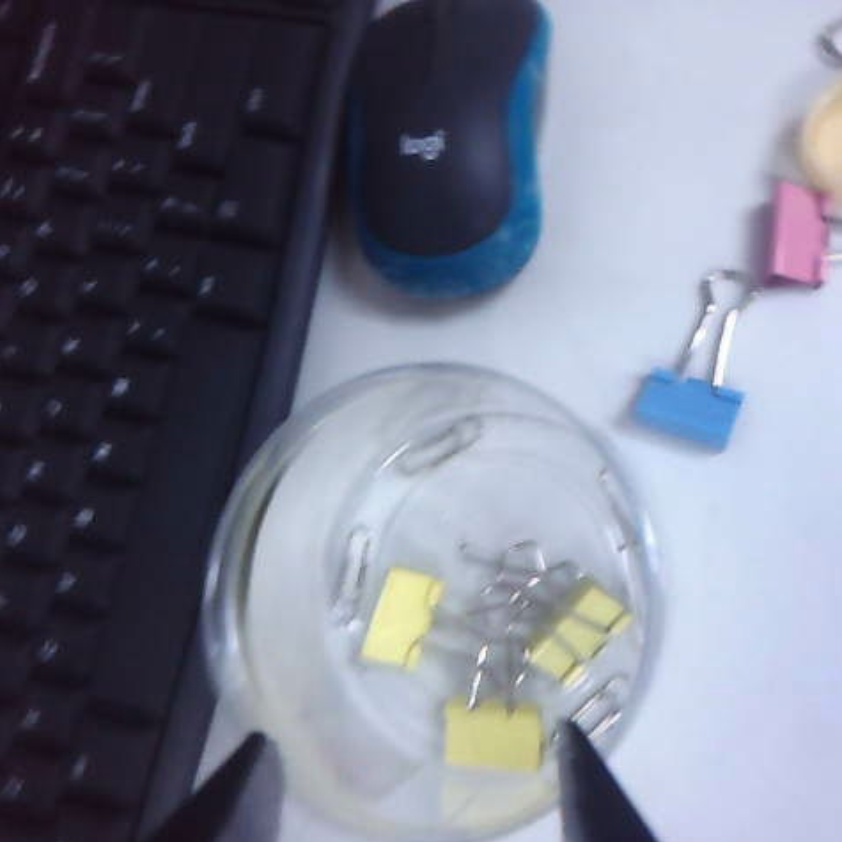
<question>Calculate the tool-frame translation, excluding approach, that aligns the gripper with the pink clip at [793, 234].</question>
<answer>right 86 mm, then up 21 mm</answer>
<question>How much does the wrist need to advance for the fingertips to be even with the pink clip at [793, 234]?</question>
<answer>147 mm</answer>
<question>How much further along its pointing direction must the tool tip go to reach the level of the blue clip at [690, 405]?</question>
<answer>126 mm</answer>
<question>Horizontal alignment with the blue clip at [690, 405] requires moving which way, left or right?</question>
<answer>right</answer>
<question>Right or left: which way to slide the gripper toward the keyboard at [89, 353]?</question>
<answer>left</answer>
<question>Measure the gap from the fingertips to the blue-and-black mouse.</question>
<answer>160 mm</answer>
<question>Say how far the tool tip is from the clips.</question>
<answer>131 mm</answer>
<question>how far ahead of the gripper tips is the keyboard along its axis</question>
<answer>154 mm</answer>
